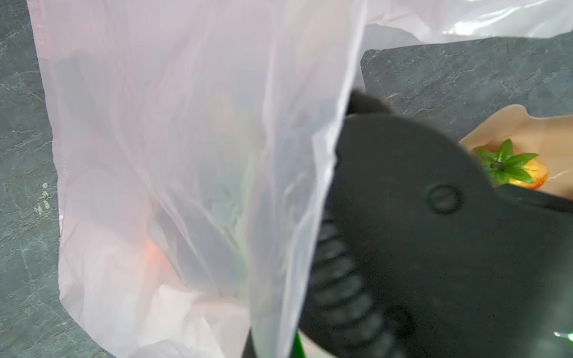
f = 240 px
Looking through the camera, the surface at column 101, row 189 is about 26.8 cm away.
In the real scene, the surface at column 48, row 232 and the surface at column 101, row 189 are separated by 8.4 cm, point to point.
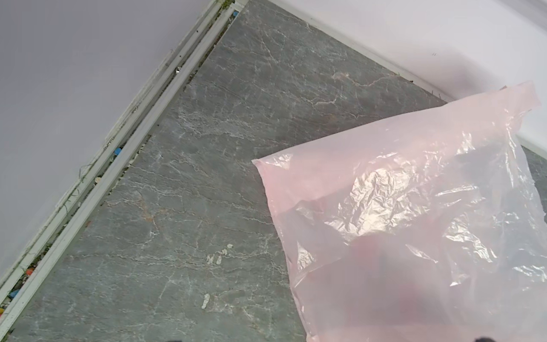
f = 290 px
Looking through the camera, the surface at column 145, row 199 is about 41.1 cm away.
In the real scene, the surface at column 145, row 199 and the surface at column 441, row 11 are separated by 52.3 cm, point to point.
